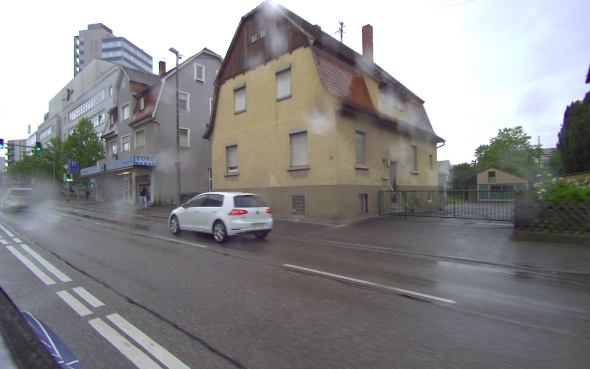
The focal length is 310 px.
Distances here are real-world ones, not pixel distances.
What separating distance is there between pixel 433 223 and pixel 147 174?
20764 millimetres

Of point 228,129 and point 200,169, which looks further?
point 200,169

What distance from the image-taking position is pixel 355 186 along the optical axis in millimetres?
12925

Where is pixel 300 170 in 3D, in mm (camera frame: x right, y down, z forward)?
(422, -540, 13207)

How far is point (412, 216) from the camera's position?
13.3 meters

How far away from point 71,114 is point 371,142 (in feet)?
242

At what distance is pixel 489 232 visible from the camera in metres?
9.45

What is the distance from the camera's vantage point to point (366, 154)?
1386 cm

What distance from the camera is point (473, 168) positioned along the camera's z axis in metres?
57.4

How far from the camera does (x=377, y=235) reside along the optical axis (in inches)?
393

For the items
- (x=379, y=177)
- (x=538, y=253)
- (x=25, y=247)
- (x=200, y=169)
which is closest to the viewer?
(x=538, y=253)

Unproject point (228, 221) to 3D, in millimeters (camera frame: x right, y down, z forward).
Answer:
(-1691, 1007, 8409)

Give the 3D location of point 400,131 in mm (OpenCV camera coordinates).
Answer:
(5847, -2691, 16296)

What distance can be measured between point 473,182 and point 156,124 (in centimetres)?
5375

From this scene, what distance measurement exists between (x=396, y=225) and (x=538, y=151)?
72.7m

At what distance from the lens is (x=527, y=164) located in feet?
198

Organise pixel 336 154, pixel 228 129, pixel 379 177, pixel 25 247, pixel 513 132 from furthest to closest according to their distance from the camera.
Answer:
pixel 513 132 → pixel 228 129 → pixel 379 177 → pixel 336 154 → pixel 25 247

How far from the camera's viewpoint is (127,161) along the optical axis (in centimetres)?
2763

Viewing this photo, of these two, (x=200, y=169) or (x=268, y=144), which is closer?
(x=268, y=144)

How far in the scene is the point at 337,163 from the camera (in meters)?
12.1

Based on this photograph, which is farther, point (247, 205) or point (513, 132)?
point (513, 132)

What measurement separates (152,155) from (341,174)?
17166mm

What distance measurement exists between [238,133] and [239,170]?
1.91 meters
